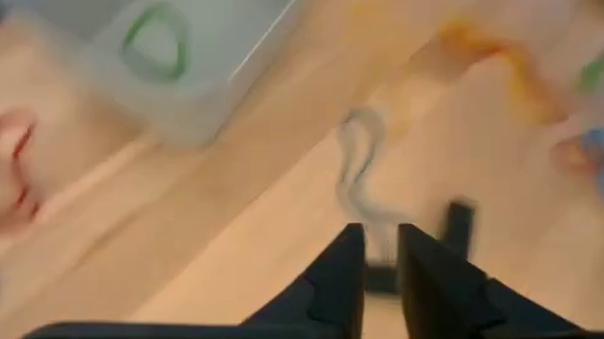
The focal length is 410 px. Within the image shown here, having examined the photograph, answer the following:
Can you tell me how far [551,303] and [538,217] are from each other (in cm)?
7.0

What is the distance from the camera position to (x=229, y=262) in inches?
10.88

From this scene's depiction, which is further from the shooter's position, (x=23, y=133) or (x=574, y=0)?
(x=574, y=0)

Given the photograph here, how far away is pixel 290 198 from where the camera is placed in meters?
0.302

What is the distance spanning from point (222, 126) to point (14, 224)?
5.75 inches

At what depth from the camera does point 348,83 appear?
354 millimetres

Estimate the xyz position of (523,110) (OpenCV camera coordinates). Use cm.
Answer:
(21.2, -5.6, 37.3)

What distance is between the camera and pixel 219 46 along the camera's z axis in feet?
1.130

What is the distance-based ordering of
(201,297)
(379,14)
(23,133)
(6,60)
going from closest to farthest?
(201,297) < (23,133) < (6,60) < (379,14)

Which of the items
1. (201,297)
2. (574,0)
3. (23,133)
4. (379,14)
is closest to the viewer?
(201,297)

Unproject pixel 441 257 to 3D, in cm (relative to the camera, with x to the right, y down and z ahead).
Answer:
(2.9, 1.8, 8.1)

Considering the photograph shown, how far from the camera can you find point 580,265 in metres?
0.314

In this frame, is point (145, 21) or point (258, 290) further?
point (145, 21)

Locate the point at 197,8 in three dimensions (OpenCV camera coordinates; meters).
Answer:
(-0.090, -0.140, 0.357)

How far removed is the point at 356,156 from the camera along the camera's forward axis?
0.325 m

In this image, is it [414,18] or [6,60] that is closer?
[6,60]

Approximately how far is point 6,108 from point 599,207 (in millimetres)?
481

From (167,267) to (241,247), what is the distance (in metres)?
0.049

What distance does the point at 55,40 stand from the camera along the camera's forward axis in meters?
0.245

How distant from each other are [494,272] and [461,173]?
3.30 inches

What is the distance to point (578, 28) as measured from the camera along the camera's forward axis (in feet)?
1.427

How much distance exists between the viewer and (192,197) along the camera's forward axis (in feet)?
0.956
